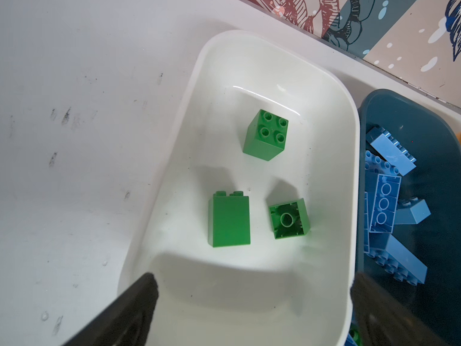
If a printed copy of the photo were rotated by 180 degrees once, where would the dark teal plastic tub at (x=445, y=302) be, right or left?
left
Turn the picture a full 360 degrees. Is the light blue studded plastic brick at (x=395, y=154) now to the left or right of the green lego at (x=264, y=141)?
right
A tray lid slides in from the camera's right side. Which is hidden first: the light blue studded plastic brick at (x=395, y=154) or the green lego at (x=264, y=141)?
the light blue studded plastic brick
